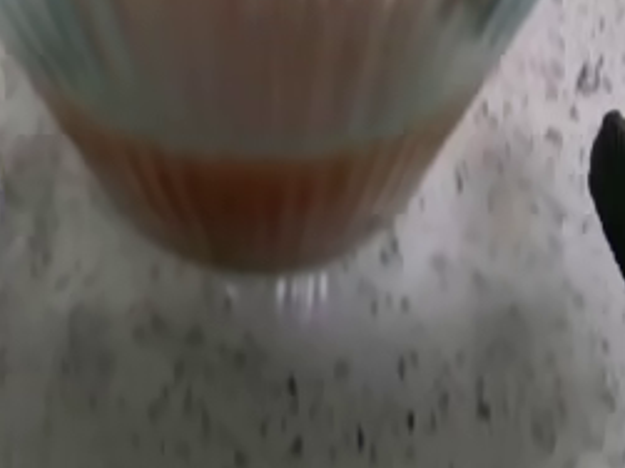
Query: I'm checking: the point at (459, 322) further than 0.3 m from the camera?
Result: Nope.
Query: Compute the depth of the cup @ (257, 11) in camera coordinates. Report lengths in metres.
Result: About 0.062 m.
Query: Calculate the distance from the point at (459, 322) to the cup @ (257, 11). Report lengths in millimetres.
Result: About 104 mm.
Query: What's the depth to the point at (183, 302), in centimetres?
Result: About 15.4 cm.
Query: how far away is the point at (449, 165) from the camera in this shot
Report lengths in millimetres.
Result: About 167 mm.
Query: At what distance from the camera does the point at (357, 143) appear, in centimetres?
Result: About 9.5 cm.
